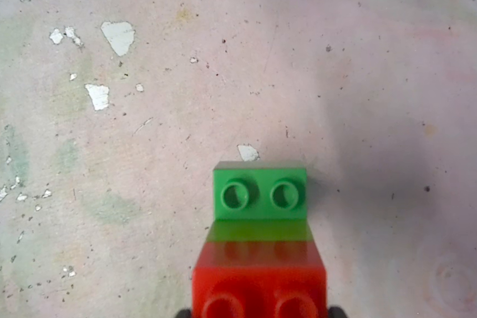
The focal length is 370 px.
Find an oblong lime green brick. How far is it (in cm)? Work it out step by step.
Pixel: (258, 191)
Opposite edges: (213, 190), (306, 190)
Apparent span = 306 - 213 = 93 px
Physical span: about 2.8 cm
Depth = focal length * physical span / apparent span = 370 * 2.8 / 93 = 11.1 cm
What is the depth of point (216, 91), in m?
0.226
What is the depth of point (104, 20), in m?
0.227
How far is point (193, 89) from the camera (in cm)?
22.6
